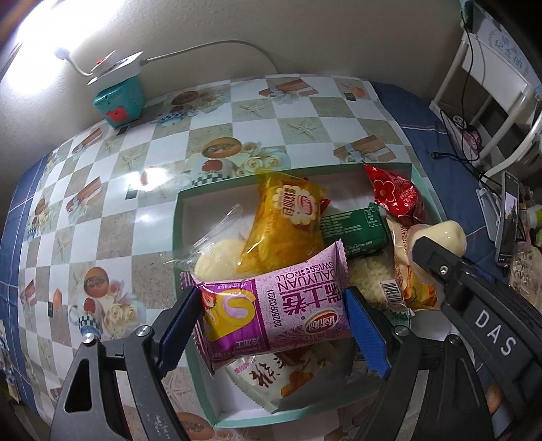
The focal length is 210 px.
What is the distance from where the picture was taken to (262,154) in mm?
247

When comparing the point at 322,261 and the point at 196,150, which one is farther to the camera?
the point at 196,150

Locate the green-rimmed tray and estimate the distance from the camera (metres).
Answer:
(176,237), 0.181 metres

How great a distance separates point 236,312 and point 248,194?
142 mm

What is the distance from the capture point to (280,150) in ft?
0.820

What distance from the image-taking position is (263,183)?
183mm

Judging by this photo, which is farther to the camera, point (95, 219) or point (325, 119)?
point (325, 119)

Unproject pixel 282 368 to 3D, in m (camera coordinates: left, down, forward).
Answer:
(-0.010, 0.109, 0.143)

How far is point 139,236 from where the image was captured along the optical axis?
20.7cm

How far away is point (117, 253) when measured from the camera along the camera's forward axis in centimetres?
19.9

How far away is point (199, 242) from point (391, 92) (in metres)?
0.496

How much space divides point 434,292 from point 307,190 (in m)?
0.159

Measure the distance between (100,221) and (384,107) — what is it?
1.692 feet

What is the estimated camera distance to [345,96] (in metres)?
0.302

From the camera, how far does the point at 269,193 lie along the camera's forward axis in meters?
0.158

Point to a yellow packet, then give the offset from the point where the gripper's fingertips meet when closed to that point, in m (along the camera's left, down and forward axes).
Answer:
(288, 220), offset (-0.012, -0.043, 0.010)

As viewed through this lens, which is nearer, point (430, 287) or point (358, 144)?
point (430, 287)

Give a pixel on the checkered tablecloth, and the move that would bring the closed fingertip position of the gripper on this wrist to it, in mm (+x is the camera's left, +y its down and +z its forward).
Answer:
(135,169), offset (192, -125, 112)

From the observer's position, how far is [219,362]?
0.097 meters

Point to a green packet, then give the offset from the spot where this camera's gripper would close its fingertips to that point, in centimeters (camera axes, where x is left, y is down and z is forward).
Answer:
[352, 227], offset (-7.7, -4.0, 5.3)

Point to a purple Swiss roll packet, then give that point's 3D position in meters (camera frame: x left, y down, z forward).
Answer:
(271, 305), at (-0.001, 0.036, 0.098)

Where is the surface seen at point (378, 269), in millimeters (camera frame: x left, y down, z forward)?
(-95, 32, 165)
